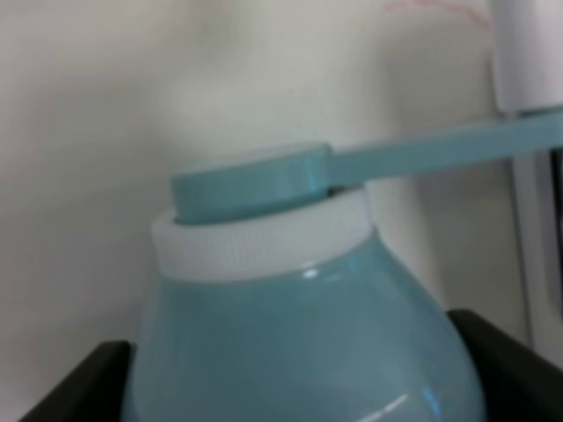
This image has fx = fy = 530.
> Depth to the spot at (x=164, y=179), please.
14.6 centimeters
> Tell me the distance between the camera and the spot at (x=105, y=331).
15.1 centimeters
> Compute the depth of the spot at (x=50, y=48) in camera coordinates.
13.5 centimeters
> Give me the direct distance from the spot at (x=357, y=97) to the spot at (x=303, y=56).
1.9 centimeters
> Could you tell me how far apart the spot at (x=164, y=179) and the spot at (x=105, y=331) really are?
4.6 centimeters
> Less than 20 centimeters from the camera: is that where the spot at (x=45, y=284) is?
Yes
